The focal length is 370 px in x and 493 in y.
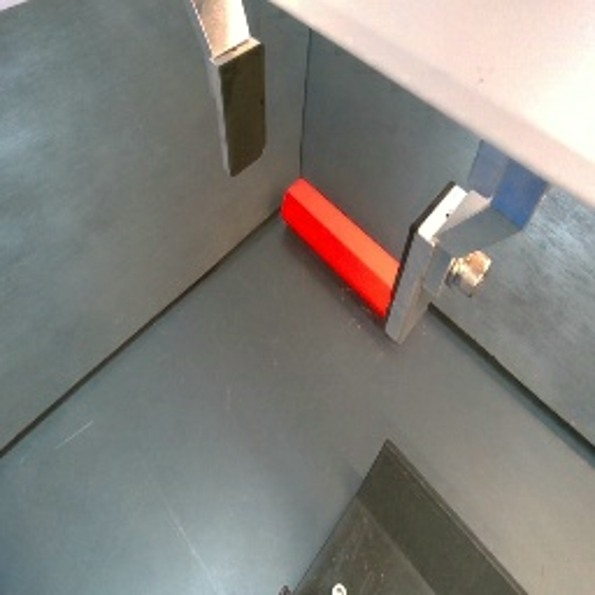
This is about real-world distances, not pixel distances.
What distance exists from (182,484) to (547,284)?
1.017 feet

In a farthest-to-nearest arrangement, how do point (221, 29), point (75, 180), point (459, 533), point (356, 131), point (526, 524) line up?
point (356, 131)
point (75, 180)
point (526, 524)
point (459, 533)
point (221, 29)

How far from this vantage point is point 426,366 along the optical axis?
0.317m

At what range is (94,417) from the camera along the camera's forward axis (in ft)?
0.973

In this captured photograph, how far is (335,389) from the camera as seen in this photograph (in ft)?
1.008

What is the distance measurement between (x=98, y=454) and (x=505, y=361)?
33.6 centimetres

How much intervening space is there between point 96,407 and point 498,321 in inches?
13.47

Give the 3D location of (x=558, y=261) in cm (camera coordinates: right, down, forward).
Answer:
(21.3, -2.3, 28.6)

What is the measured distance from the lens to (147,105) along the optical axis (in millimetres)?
318

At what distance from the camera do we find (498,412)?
0.297 meters

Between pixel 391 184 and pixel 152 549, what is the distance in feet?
1.014

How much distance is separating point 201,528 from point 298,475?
2.99 inches

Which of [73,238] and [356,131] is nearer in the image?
[73,238]

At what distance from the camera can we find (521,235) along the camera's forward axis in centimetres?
29.9

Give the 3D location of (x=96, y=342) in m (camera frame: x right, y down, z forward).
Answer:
(-0.166, 0.027, 0.309)

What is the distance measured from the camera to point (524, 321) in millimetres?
298

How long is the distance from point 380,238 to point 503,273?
110mm

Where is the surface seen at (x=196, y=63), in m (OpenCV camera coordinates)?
(-0.088, -0.165, 0.338)

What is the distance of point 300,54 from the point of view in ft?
1.302

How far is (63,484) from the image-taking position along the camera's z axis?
0.273m

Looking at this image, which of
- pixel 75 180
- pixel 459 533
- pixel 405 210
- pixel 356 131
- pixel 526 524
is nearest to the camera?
pixel 459 533

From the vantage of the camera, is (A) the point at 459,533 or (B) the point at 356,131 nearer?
(A) the point at 459,533
